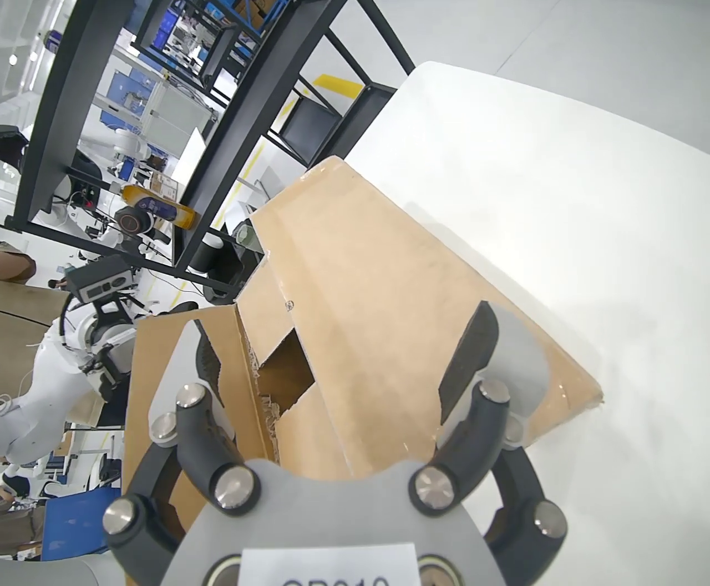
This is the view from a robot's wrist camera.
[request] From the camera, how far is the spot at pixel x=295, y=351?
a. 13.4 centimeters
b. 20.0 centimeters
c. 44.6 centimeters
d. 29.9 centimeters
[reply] d
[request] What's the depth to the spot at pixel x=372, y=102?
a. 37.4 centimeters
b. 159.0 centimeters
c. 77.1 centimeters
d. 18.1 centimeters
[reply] c
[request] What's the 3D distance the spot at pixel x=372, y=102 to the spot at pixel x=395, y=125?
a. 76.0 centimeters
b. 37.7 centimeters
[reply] b
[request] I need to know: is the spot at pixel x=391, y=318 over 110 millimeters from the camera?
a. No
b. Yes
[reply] b
